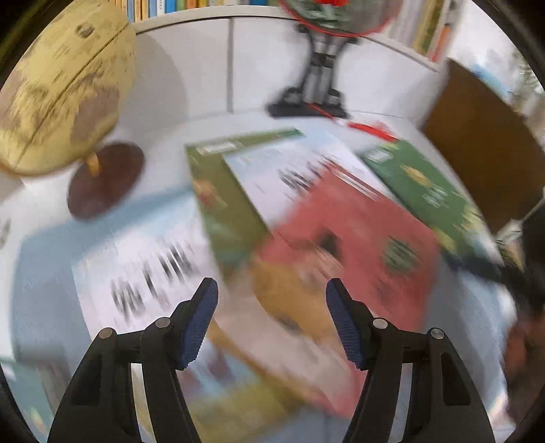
In terms of distance to the camera, between the spot at column 261, row 350 and the spot at column 332, row 235 the larger belongs to the spot at column 332, row 235.
Along the camera's viewing axis, the spot at column 335, row 171 is 22.6cm out.
A string stretched from the spot at column 261, row 350 to the spot at column 204, row 152 would measure 21.2cm.
From the camera, the spot at column 218, row 379 is more distant than the spot at column 176, row 384 by 7.1cm.
The spot at column 204, row 152 lies at roughly 22.5cm from the camera.
The 3D distance between the spot at column 218, row 379 and the spot at column 330, row 183 comes to 21.0cm.
The estimated depth of the spot at column 330, row 183 from the camera is 21.5cm.
